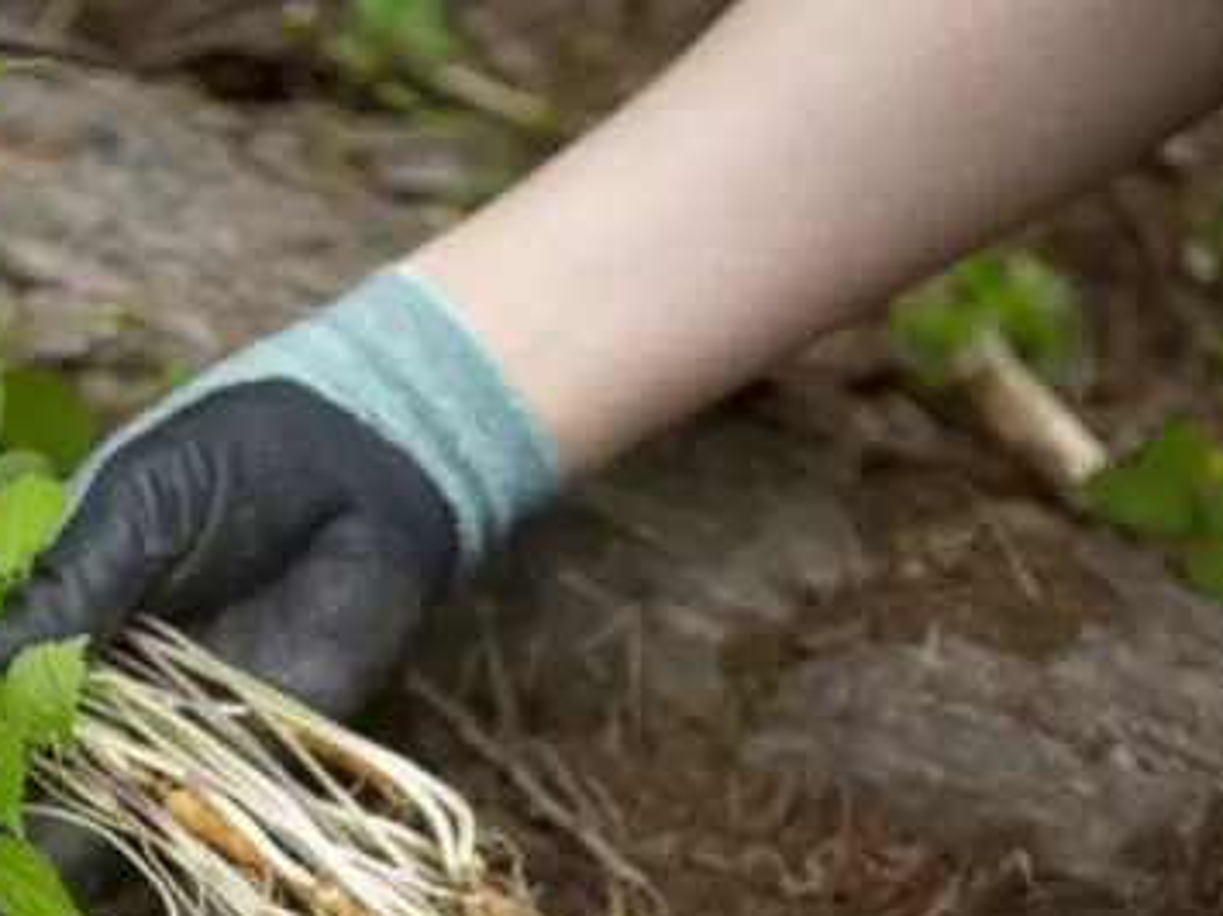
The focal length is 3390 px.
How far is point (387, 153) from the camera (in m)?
1.120
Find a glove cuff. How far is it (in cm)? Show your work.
Location: (411, 397)
Edge pixels: (284, 328), (559, 483)
Size in the image = √((559 − 284)² + (483 − 328)²) = 316 px
Actual size ≈ 8.2 cm
Depth = focal length × actual size ÷ size in the image = 3390 × 8.2 ÷ 316 = 88.0 cm
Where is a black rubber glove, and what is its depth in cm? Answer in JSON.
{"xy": [273, 528], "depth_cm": 85.6}
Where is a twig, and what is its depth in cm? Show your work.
Location: (1031, 418)
Edge pixels: (973, 346), (1086, 511)
Size in the image = √((1086 − 973)² + (511 − 346)²) = 200 px
Actual size ≈ 6.4 cm
Depth = focal length × actual size ÷ size in the image = 3390 × 6.4 ÷ 200 = 108.5 cm
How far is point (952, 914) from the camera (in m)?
0.852
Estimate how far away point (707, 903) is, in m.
0.870
